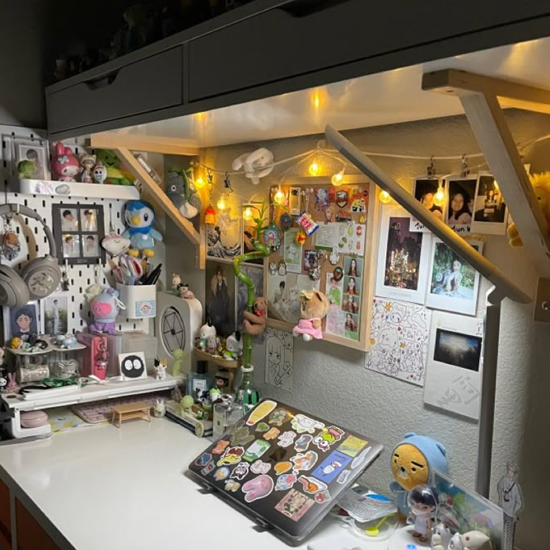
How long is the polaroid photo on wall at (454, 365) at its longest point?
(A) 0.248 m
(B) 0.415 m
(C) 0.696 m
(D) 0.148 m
(D) 0.148 m
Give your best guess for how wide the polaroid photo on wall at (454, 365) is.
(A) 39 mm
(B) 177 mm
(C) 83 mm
(C) 83 mm
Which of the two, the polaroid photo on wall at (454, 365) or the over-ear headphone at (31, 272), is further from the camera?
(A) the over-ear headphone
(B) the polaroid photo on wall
(A) the over-ear headphone
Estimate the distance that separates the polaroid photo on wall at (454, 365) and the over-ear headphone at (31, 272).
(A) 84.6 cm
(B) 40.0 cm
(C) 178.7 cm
(A) 84.6 cm
